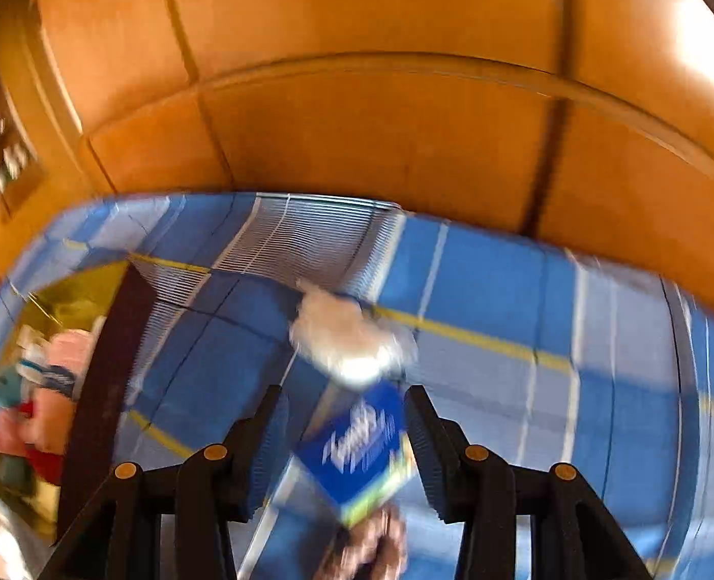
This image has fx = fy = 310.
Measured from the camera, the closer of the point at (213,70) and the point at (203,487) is the point at (203,487).
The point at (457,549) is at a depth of 12 centimetres.
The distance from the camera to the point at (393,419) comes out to 15 centimetres.
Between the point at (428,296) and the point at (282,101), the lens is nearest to the point at (428,296).
